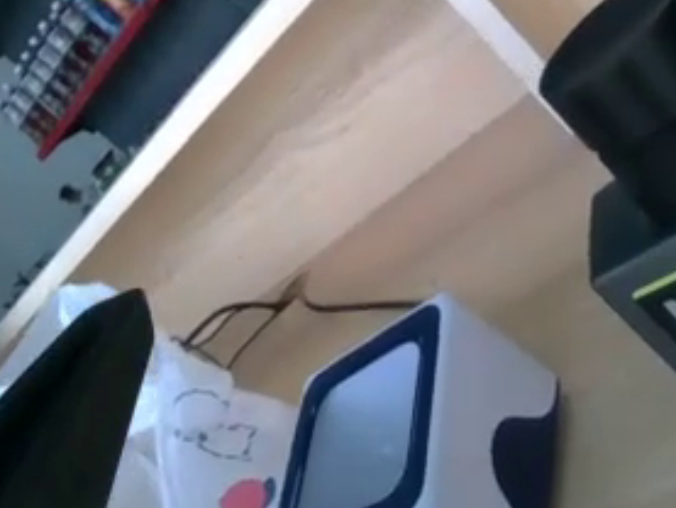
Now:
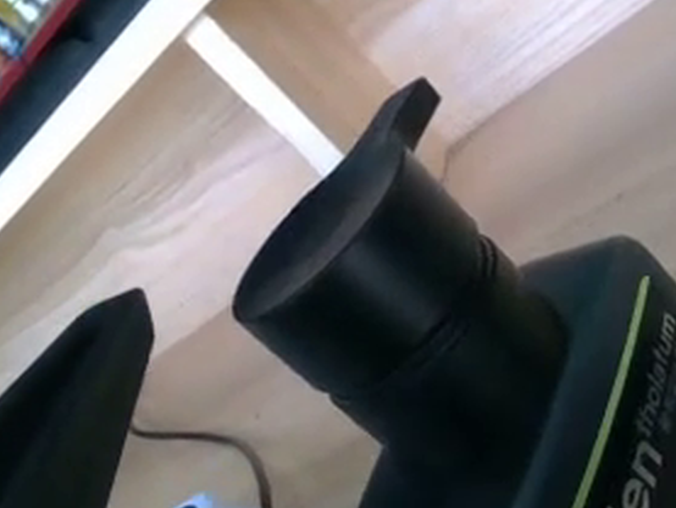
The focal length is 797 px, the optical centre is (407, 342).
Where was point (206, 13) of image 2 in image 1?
out of view
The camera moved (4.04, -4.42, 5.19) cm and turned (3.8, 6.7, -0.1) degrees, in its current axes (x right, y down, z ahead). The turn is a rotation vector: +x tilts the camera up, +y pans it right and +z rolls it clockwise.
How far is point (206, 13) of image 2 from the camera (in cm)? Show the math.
Same point in image 1: out of view, so can't triangulate
Depth: about 34.7 cm
